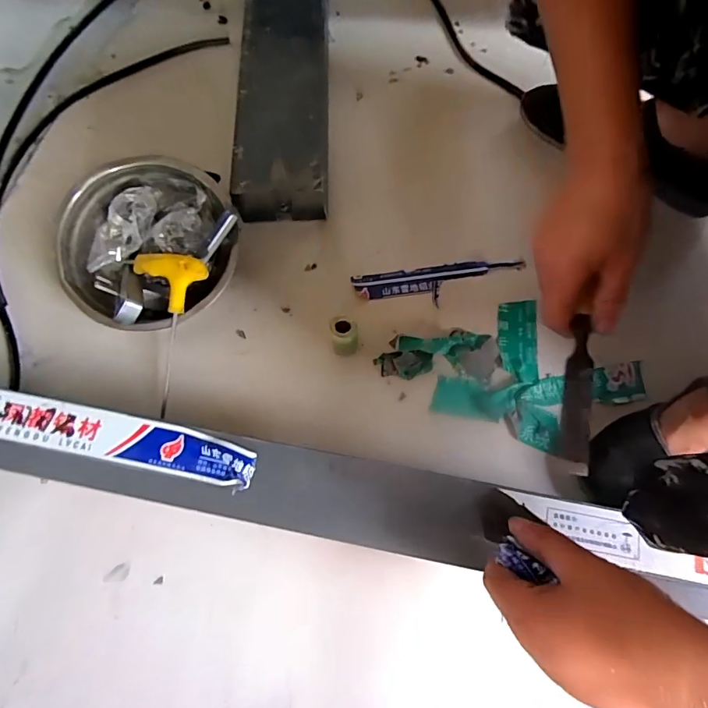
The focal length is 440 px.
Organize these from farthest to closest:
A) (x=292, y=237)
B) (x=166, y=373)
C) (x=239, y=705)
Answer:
(x=292, y=237) > (x=166, y=373) > (x=239, y=705)

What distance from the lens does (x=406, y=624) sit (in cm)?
41.4

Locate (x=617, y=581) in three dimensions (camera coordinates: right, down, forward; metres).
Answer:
(0.147, 0.127, 0.246)

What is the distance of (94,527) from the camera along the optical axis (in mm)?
420

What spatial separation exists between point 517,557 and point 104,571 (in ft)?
1.202

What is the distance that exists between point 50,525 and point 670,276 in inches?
27.91

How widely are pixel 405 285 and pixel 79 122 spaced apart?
0.486 m

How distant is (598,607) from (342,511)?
0.592ft

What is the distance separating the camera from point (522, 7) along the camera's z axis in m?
0.404

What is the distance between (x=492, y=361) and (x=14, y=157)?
2.133 feet

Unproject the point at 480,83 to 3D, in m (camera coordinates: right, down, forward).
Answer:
(0.167, -0.357, 0.583)

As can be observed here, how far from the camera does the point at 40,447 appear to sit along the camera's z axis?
37.0 centimetres

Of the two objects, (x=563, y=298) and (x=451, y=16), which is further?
(x=451, y=16)

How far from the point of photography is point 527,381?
0.457 m

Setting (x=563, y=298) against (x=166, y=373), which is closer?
(x=563, y=298)

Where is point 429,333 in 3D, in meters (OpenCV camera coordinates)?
(0.082, -0.022, 0.479)

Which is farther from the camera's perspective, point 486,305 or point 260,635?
point 486,305

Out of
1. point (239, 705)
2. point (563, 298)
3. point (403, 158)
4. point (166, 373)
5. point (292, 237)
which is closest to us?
point (563, 298)

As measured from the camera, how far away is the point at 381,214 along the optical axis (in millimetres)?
586

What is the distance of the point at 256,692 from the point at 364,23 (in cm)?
79.2

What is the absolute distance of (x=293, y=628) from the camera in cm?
41.2

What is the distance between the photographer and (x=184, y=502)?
353 millimetres

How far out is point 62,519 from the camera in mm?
421
